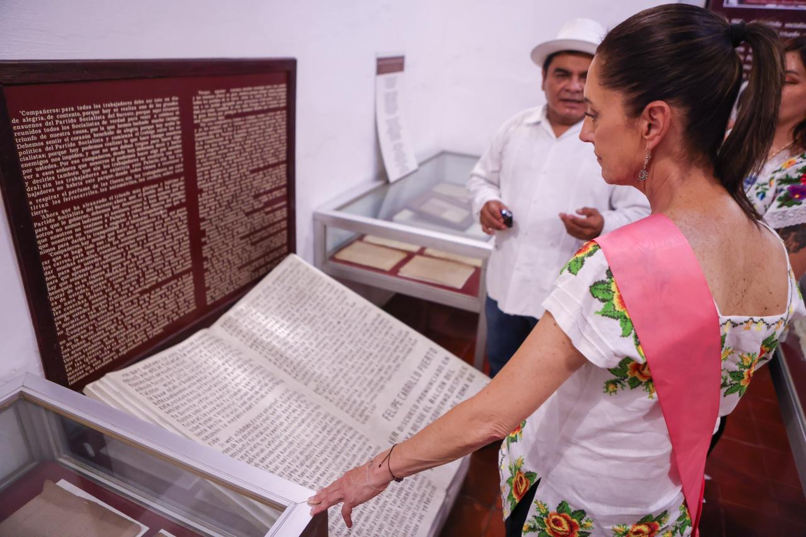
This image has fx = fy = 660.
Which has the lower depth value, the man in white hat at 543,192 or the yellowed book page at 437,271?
man in white hat
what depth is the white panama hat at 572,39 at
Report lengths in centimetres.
225
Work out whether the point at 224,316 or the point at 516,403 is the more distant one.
point at 224,316
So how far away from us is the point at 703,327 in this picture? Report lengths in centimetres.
132
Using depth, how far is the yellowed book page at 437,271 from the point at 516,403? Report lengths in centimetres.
156
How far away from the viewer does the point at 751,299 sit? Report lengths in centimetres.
139
